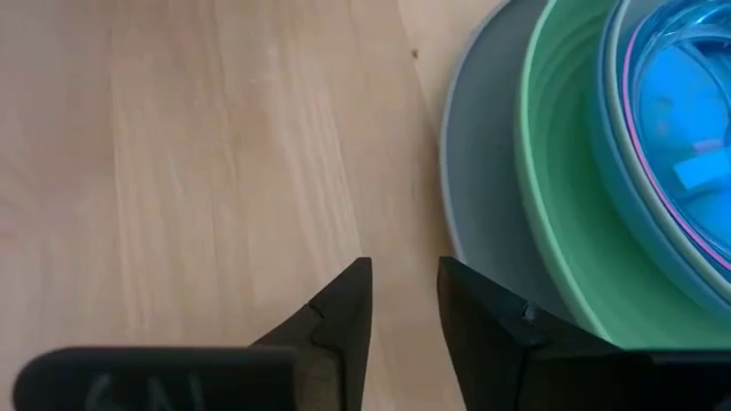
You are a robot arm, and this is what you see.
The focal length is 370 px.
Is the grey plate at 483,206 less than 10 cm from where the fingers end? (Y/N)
Y
